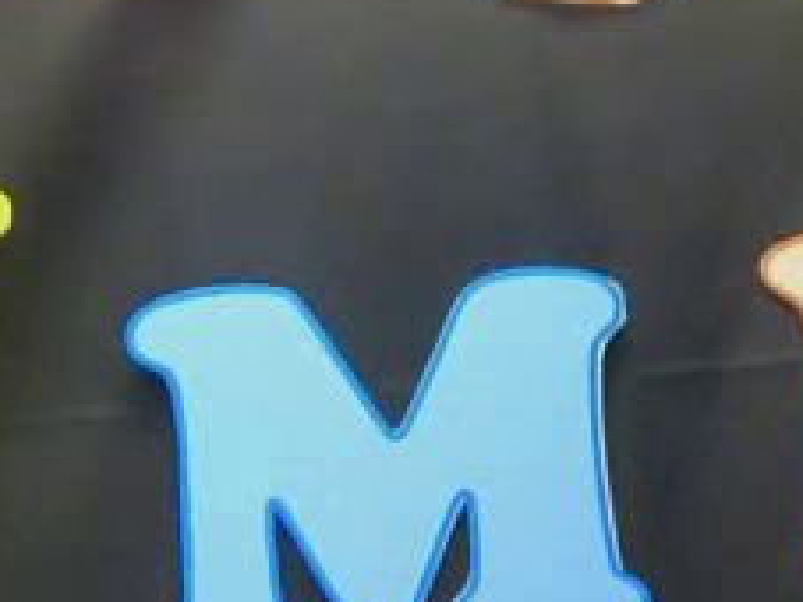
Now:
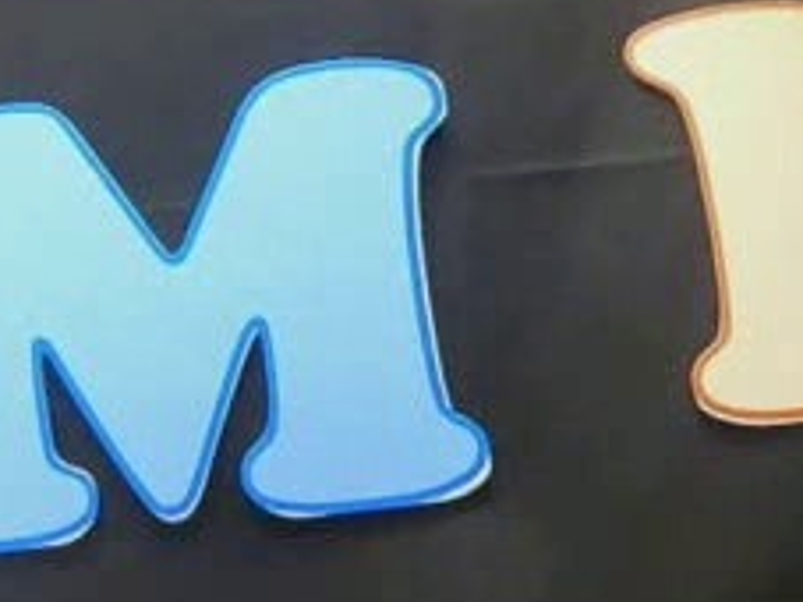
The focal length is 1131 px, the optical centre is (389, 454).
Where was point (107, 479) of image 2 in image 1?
out of view
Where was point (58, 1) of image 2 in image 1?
[285, 187]
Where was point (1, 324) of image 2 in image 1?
[239, 485]
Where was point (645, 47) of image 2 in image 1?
[777, 263]
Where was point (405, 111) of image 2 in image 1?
[592, 316]
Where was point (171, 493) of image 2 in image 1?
out of view
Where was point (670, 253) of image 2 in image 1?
[794, 439]
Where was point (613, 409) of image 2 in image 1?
[745, 567]
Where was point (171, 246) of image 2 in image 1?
[392, 424]
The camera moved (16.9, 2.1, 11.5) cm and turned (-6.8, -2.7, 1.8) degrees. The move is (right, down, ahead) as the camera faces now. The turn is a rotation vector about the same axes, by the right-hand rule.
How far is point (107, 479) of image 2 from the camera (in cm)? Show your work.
Match in image 1: out of view, so can't triangulate
Depth ≈ 66.5 cm
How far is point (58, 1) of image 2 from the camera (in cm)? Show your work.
Match in image 1: (285, 187)
Lens distortion: too large to triangulate
Depth ≈ 64.9 cm
